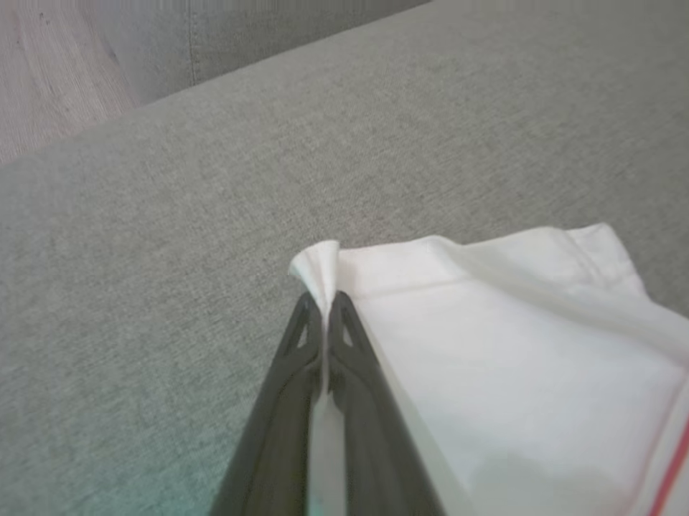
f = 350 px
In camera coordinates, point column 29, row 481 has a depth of 9 cm.
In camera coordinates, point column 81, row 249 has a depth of 12 cm.
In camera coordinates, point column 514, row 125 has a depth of 15 cm.
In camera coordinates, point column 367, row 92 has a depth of 16 cm.
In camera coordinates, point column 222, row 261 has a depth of 12 cm.
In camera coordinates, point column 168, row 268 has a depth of 11 cm.
